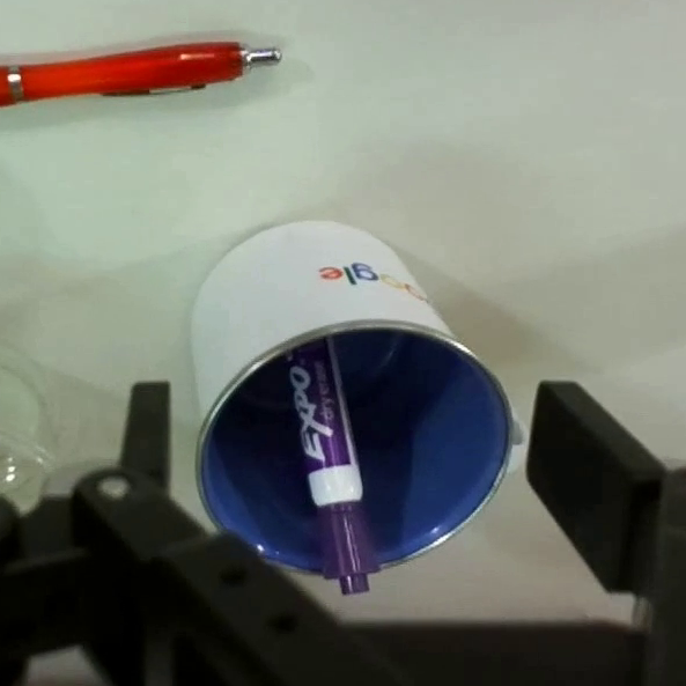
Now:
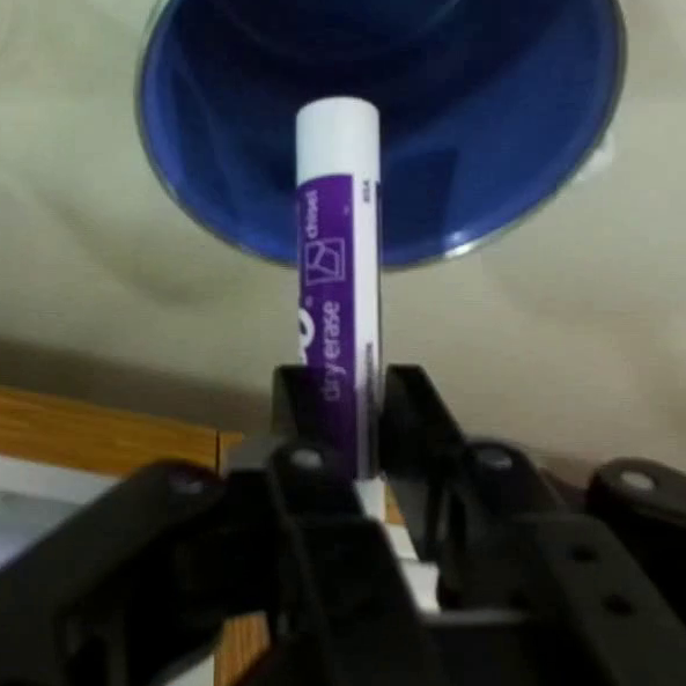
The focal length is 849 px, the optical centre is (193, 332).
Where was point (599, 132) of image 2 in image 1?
[510, 437]
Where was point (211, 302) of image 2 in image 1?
hidden
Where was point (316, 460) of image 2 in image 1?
on the gripper
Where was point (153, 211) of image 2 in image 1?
hidden
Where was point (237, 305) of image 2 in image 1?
hidden
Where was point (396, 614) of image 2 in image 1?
on the gripper
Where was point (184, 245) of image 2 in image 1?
hidden
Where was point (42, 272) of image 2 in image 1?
hidden
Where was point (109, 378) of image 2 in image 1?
out of view
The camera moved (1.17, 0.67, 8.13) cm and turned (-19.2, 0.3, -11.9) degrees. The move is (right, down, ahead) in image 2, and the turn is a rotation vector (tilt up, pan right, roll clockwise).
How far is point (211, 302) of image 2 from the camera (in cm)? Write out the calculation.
Match in image 1: hidden, so can't triangulate
Estimated depth ≈ 34.2 cm
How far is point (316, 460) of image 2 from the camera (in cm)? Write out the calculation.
Match in image 1: it moves with the camera, so can't triangulate
Estimated depth ≈ 12.6 cm
